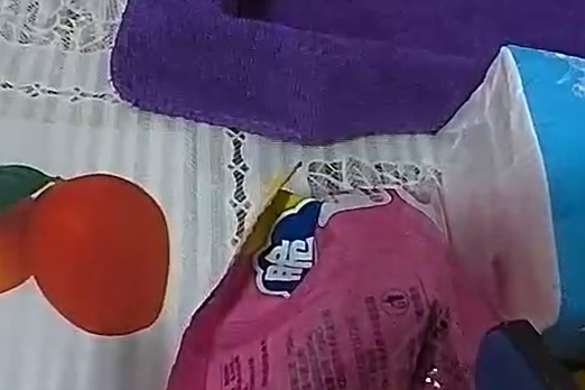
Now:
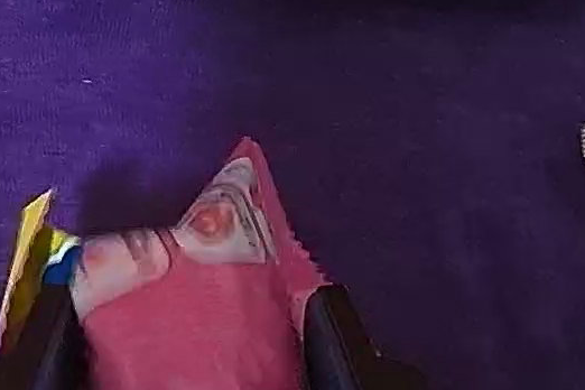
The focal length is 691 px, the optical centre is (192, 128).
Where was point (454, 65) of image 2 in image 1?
out of view
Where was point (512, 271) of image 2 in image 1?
out of view
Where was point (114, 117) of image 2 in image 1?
out of view
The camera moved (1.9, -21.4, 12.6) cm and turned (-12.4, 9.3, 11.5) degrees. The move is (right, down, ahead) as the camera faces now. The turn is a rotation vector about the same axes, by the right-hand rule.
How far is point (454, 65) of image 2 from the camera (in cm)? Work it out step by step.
Same point in image 1: out of view, so can't triangulate
Estimated depth ≈ 19.9 cm
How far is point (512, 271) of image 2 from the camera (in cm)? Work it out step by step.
Same point in image 1: out of view, so can't triangulate
Estimated depth ≈ 17.6 cm
